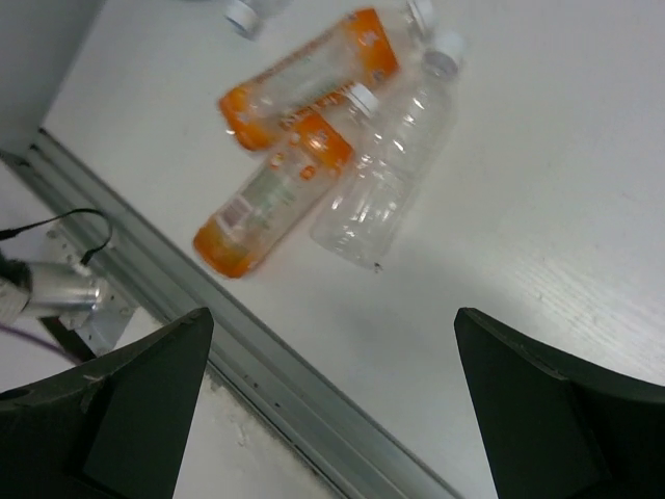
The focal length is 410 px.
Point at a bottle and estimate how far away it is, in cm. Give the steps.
Location: (306, 163)
Edges: (211, 266), (370, 94)
Size in the image = √((370 - 211)² + (266 - 94)²) = 234 px
Real size ≈ 21.4 cm
Distance = focal length × real size / size in the image = 410 × 21.4 / 234 = 37.5 cm
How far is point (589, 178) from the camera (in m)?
0.32
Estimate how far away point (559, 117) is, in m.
0.33
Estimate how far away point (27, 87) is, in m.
0.67
